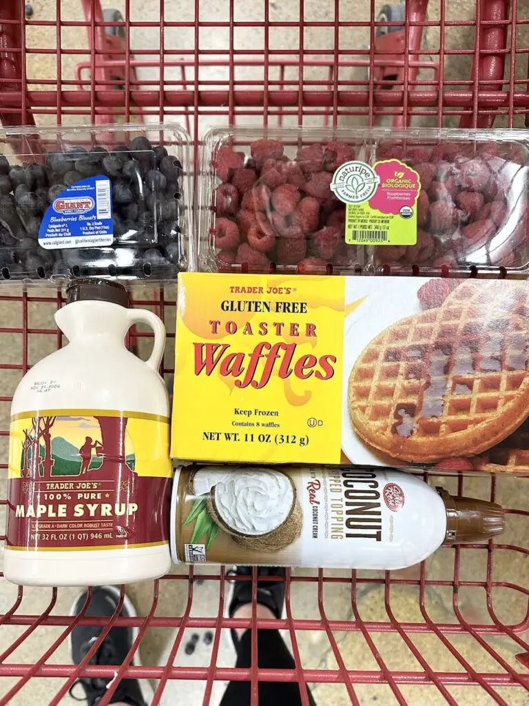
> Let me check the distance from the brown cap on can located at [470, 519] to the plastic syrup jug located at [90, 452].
10.8in
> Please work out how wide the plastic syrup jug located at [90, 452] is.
4.2in
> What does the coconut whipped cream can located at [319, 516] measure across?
2.7in
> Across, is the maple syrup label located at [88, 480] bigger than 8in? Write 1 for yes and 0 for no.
0
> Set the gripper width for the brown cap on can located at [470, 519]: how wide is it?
1.3in
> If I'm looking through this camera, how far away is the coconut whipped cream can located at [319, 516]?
21.5in
